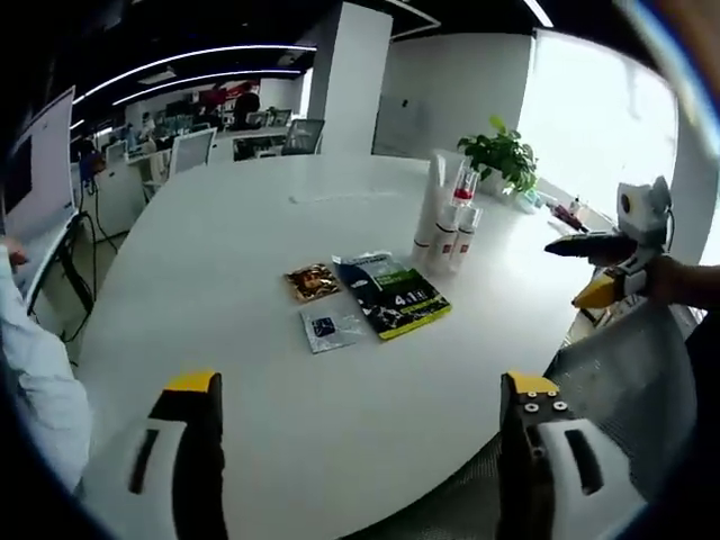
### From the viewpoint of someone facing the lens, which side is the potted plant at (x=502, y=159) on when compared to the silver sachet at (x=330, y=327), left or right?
left

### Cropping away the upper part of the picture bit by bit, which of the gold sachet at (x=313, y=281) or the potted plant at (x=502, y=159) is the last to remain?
the gold sachet

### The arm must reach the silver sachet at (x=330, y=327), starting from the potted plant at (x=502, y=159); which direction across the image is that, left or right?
left

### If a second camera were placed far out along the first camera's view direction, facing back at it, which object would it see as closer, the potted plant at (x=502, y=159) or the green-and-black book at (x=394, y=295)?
the potted plant

